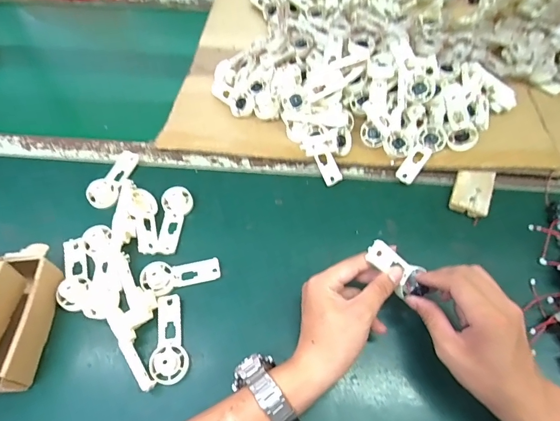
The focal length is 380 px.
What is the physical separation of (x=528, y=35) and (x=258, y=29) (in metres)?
0.467

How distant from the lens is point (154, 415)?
403 millimetres

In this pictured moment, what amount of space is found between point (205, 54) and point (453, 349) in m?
0.635

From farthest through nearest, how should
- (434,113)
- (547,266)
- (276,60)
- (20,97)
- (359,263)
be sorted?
1. (20,97)
2. (276,60)
3. (434,113)
4. (547,266)
5. (359,263)

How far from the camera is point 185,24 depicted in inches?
32.38

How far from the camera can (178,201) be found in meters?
0.514

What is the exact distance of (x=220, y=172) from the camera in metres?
0.561

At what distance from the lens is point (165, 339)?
43.0cm

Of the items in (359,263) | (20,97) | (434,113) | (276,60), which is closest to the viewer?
(359,263)

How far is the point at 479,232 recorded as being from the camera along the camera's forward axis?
50.4 cm

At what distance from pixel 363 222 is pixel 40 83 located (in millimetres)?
698

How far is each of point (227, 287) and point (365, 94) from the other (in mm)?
343

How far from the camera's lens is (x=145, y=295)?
0.446 m

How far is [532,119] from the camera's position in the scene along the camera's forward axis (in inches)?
23.24

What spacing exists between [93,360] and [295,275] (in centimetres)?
24.5

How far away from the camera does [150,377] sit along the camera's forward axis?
15.91 inches

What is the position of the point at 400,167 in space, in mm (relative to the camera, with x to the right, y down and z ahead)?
(171, -62, 543)

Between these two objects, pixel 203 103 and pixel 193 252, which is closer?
pixel 193 252

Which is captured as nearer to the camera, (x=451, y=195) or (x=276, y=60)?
(x=451, y=195)

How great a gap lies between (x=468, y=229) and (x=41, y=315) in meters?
0.531

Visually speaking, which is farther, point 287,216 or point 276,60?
point 276,60

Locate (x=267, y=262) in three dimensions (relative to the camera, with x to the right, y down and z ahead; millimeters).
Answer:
(-15, 66, 479)

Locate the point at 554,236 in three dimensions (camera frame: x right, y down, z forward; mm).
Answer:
(343, 33, 476)
